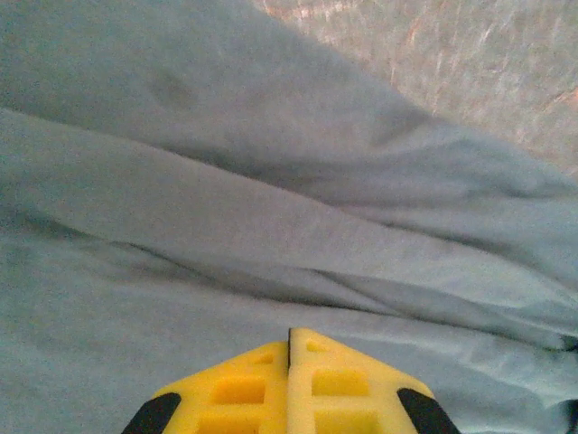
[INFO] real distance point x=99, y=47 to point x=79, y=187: 0.051 m
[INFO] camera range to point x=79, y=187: 0.132 m
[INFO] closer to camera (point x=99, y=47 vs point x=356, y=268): point x=99, y=47
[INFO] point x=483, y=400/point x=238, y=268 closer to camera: point x=238, y=268
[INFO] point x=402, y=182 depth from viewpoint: 0.178 m
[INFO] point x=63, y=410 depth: 0.147 m
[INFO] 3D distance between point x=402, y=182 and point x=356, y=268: 0.049 m
